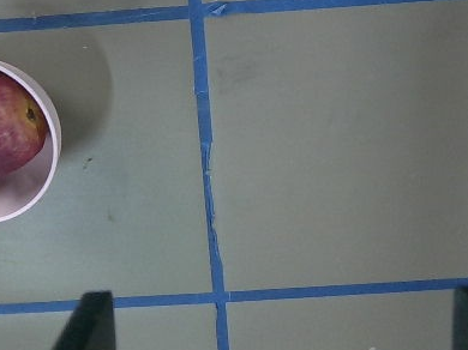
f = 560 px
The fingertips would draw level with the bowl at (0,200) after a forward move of 23.9 cm.
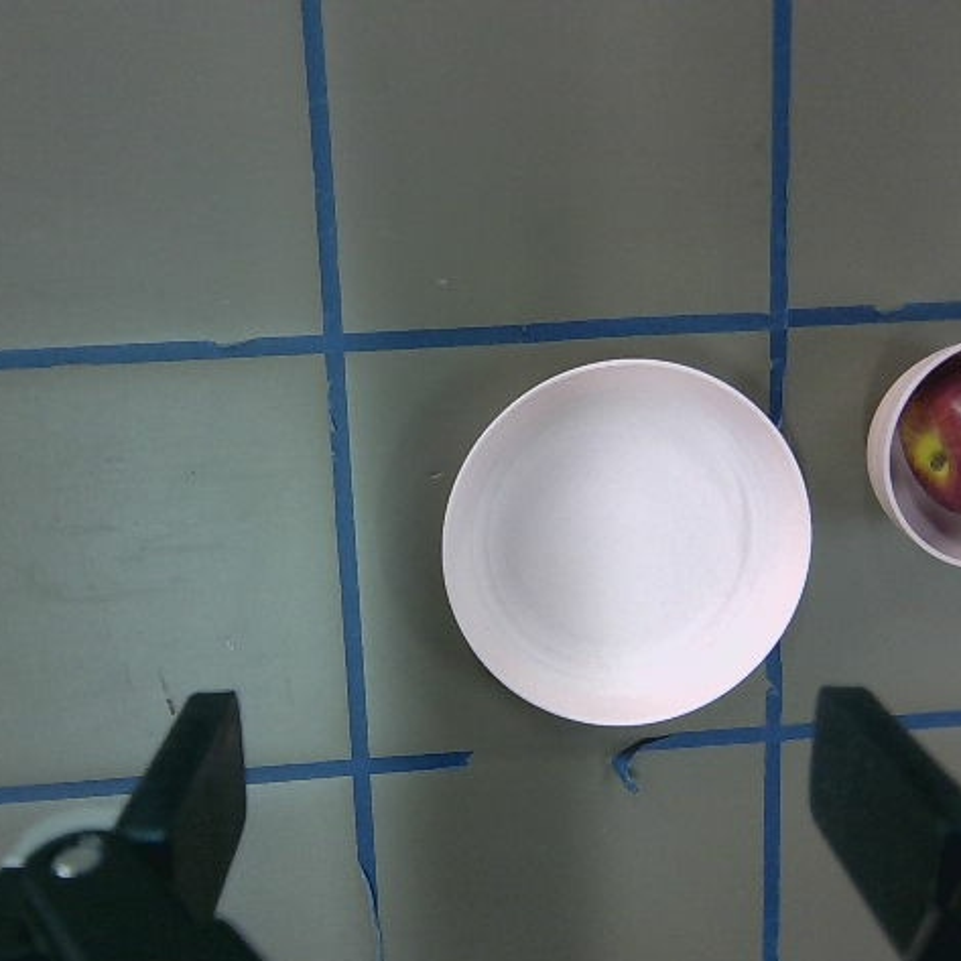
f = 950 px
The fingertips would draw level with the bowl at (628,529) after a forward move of 36.2 cm.
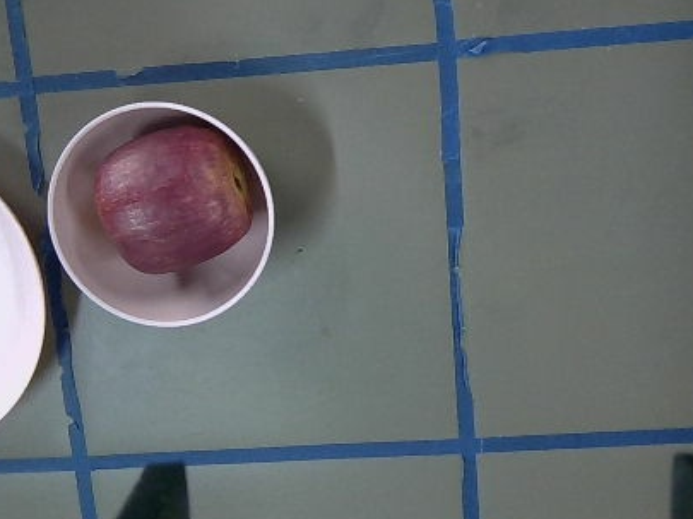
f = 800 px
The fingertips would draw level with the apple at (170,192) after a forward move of 24.0 cm.
